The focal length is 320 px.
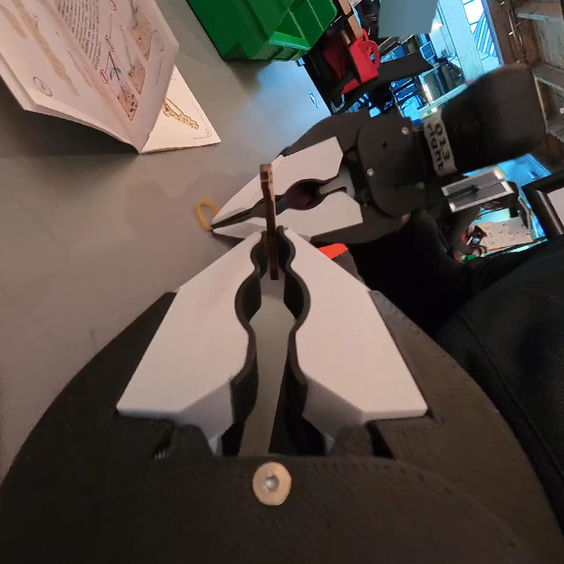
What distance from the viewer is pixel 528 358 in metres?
0.21

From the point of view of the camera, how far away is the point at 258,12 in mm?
272

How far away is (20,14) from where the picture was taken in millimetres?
108

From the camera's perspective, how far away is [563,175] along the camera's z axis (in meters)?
0.48

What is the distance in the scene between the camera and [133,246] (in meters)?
0.15

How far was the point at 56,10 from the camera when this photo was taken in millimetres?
147

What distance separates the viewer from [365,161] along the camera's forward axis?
0.21 meters

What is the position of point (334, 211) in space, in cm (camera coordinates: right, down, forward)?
(3.6, -4.9, 21.4)

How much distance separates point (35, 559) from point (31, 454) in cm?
2.0

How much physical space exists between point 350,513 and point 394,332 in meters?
0.04

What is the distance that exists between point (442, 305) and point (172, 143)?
0.31 metres

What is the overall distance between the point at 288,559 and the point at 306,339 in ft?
0.14

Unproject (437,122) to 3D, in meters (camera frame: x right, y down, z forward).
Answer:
(0.097, -0.101, 0.196)

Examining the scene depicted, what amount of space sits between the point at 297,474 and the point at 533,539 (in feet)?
0.12

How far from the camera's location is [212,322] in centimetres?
8.4

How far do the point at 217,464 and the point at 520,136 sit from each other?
0.18m

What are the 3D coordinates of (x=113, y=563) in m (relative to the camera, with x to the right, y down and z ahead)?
(-0.022, 0.037, 0.043)

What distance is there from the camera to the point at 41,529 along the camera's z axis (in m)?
0.05
